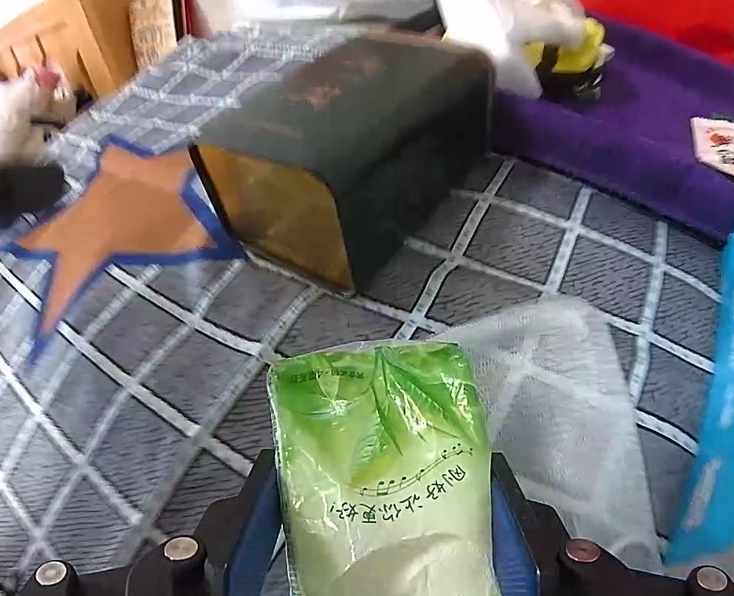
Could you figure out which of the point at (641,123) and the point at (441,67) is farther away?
It's the point at (641,123).
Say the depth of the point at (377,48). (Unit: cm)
It's roughly 19 cm from the lens.
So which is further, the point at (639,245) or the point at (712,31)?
That's the point at (712,31).
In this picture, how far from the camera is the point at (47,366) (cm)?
Close to 18 cm.
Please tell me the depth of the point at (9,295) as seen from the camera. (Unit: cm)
I'd estimate 21 cm.
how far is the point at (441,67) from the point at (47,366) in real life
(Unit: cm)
22 cm
